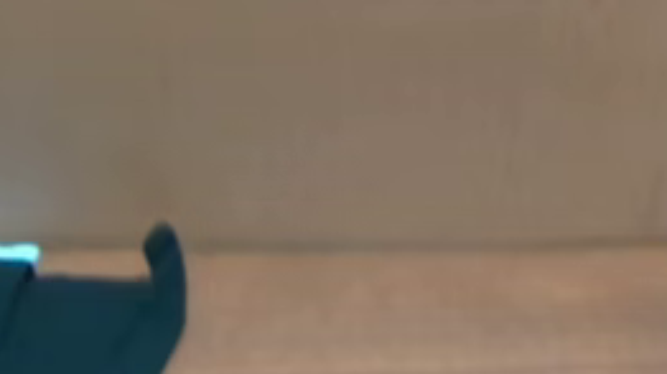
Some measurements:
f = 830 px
How far into the scene is point (227, 265), counting from the camera, in centimetres? Leave out the unit.
=> 70.9
How far into the scene is point (579, 365), counting from the camera, in centimetres? Leave out the unit.
=> 61.1
How far into the scene is point (179, 19), counting from the camera, in centimetres? Leave out the unit.
=> 62.1
How far into the scene is point (62, 365), counting from the camera, in centimetres? Leave out the unit.
=> 57.2
How far into the scene is point (543, 311), counting from the camera, in centimetres? Leave out the unit.
=> 66.8
How far into the scene is point (456, 306), counting from the camera, in centimetres? Leave out the unit.
=> 67.1
